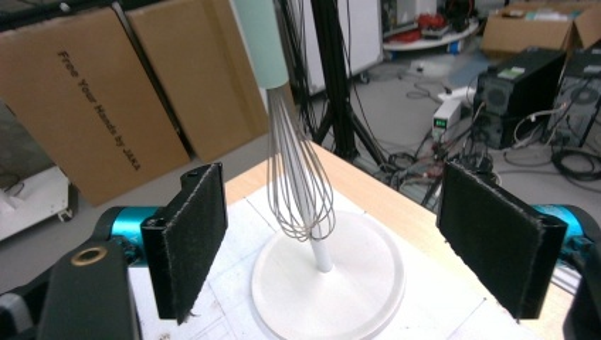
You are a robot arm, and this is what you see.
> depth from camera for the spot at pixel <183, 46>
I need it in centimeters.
Approx. 162.9 centimeters
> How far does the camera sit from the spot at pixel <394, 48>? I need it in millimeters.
Approx. 2554 millimeters
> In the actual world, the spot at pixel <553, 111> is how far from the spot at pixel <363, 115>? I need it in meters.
Approx. 0.992 meters
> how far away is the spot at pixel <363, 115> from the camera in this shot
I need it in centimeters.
Approx. 203.7 centimeters
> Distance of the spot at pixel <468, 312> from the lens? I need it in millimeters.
Approx. 344 millimeters
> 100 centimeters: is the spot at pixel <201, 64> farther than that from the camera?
Yes
